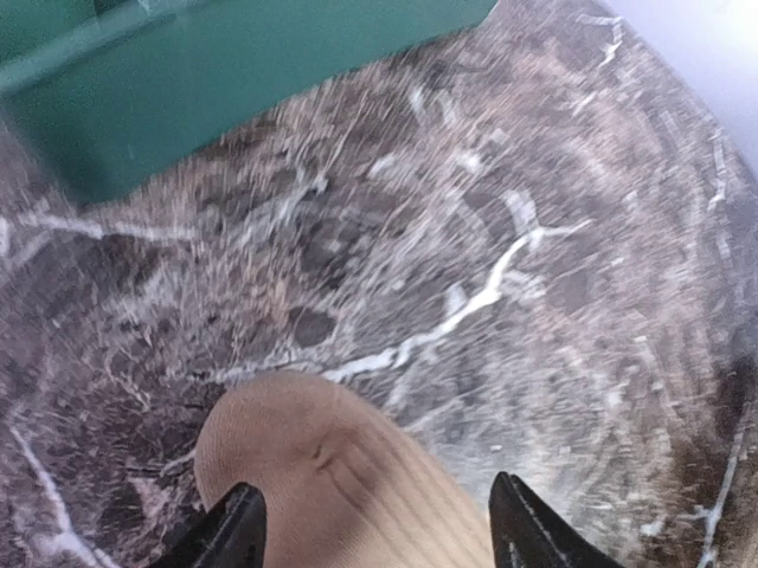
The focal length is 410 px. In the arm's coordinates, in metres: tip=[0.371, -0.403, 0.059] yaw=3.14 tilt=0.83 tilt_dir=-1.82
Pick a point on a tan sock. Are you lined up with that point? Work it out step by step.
Tan sock: at (359, 497)
Going straight down, the gripper lands at: (345, 481)
Offset right in the image ~ 0.005 m
Offset up in the image ~ -0.006 m
Image right, in the arm's axes = (cos(yaw), sin(yaw)) = (cos(3.14), sin(3.14)) = (-1.000, 0.002)
Image up, in the arm's axes = (-sin(yaw), cos(yaw)) = (-0.002, -1.000)
Move = offset right * image right + offset up * image up = 0.005 * (-1.000, 0.002) + (-0.006) * (-0.002, -1.000) = (-0.005, 0.006) m
New position = tip + move = (0.371, -0.403) + (-0.005, 0.006) = (0.366, -0.397) m
Length of the move = sqrt((-0.005)**2 + 0.006**2) = 0.008 m
Lined up (within 0.02 m)? 0.008 < 0.02, so yes
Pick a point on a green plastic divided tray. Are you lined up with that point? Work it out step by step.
Green plastic divided tray: at (116, 88)
Going straight down, the gripper lands at: (345, 481)
Offset right in the image ~ -0.080 m
Offset up in the image ~ 0.102 m
Image right, in the arm's axes = (cos(yaw), sin(yaw)) = (cos(3.14), sin(3.14)) = (-1.000, 0.002)
Image up, in the arm's axes = (-sin(yaw), cos(yaw)) = (-0.002, -1.000)
Move = offset right * image right + offset up * image up = -0.080 * (-1.000, 0.002) + 0.102 * (-0.002, -1.000) = (0.080, -0.102) m
New position = tip + move = (0.371, -0.403) + (0.080, -0.102) = (0.451, -0.505) m
Length of the move = sqrt(0.080**2 + (-0.102)**2) = 0.130 m
Lined up (within 0.02 m)? 0.130 >= 0.02, so no
